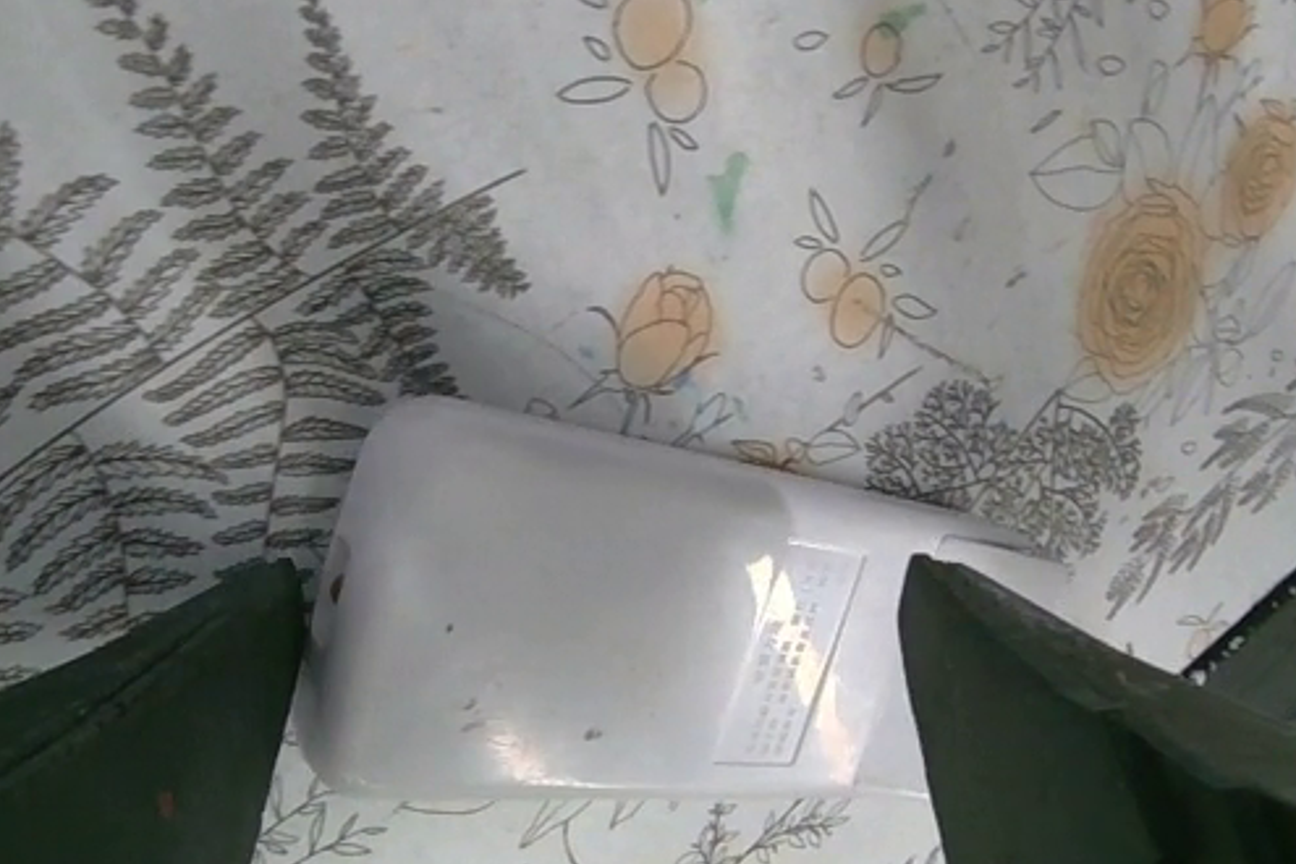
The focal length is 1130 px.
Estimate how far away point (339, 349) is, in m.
0.147
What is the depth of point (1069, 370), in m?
0.226
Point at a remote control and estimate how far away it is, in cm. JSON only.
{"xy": [613, 640], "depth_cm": 16.0}
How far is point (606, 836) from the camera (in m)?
0.195
